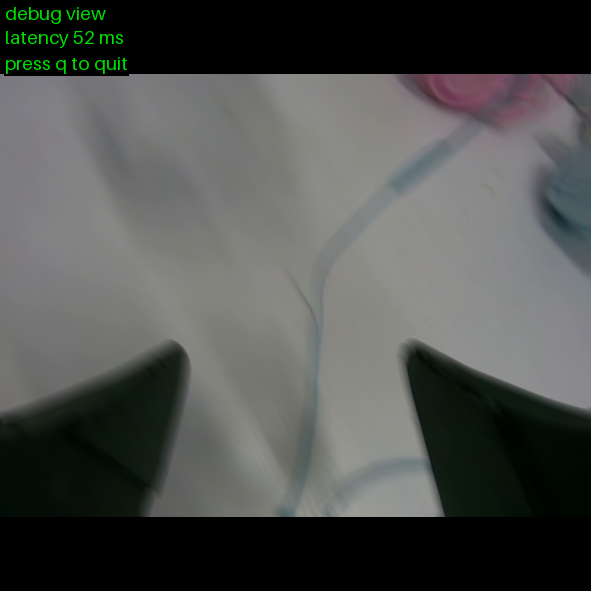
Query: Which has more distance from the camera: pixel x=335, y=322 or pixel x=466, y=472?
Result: pixel x=335, y=322
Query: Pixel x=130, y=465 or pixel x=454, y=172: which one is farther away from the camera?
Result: pixel x=454, y=172
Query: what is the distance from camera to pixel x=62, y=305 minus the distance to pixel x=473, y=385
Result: 148 millimeters
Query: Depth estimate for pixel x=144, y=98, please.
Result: 329 millimeters
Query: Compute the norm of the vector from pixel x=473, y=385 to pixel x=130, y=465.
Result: 96 millimeters
